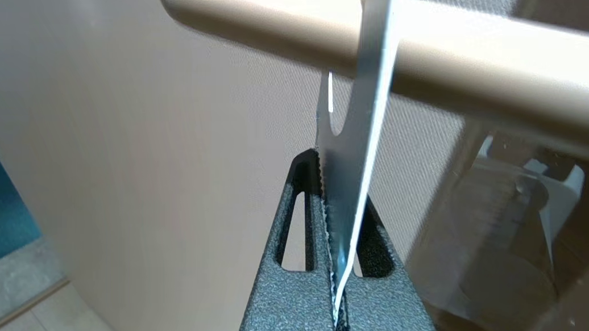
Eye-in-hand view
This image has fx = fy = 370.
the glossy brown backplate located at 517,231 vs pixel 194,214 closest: The glossy brown backplate located at 517,231.
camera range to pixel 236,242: 0.302 m.
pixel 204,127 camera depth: 0.250 m.
